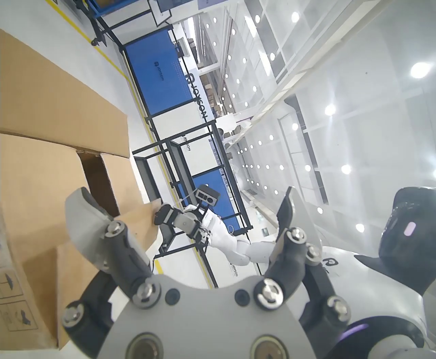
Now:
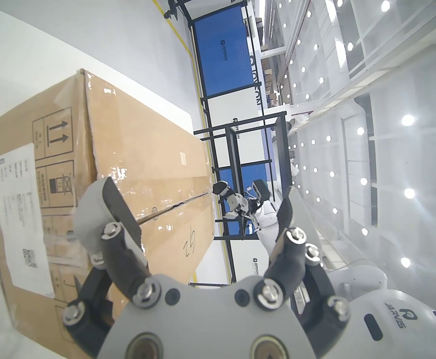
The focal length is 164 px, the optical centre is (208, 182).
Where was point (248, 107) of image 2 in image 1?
[192, 120]
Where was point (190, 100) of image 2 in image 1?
[134, 120]
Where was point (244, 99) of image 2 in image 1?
[188, 113]
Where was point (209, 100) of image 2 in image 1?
[153, 118]
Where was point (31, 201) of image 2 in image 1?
out of view
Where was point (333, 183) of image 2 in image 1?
[284, 175]
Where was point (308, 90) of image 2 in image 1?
[246, 99]
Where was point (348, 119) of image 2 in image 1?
[283, 118]
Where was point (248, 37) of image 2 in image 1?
[180, 57]
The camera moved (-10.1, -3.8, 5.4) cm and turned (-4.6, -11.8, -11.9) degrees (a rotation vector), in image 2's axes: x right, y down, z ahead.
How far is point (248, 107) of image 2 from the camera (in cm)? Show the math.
Match in image 1: (192, 120)
Lens distortion: small
Corrected for the turn = (192, 120) rotated by (4.6, 11.8, 11.9) degrees = (241, 105)
Disparity in x = 241 - 248 = -7 px, too small to triangulate
Depth ≈ 296.2 cm
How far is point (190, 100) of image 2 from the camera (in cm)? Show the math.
Match in image 1: (134, 120)
Lens distortion: small
Corrected for the turn = (134, 120) rotated by (4.6, 11.8, 11.9) degrees = (185, 98)
Disparity in x = 185 - 190 = -5 px, too small to triangulate
Depth ≈ 263.2 cm
